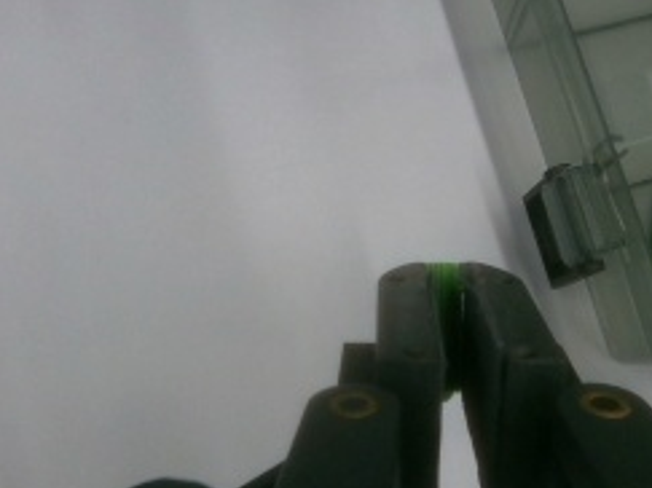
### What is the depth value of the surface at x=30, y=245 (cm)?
It's 16.8 cm away.

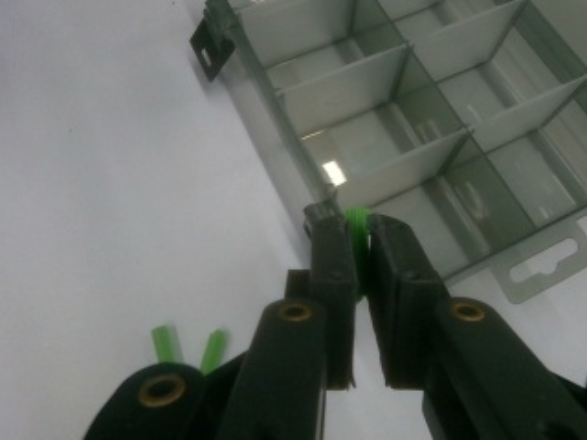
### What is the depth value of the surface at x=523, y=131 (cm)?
It's 19.2 cm away.

